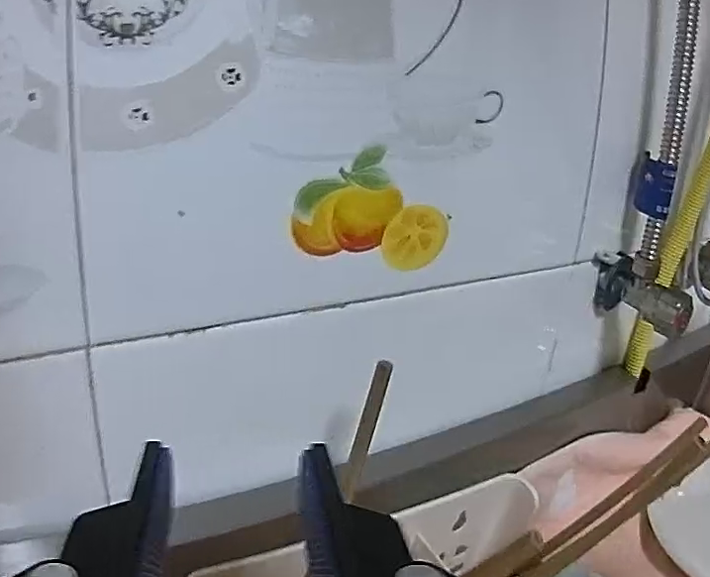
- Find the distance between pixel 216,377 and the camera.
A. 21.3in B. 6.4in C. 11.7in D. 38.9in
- C
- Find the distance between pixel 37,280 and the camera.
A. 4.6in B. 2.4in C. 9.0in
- C
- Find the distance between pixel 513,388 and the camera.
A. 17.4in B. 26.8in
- A
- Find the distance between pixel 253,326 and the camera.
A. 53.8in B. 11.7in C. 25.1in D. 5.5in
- B
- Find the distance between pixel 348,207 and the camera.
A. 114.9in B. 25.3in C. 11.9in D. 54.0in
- C
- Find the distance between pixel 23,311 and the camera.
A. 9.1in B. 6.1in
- A
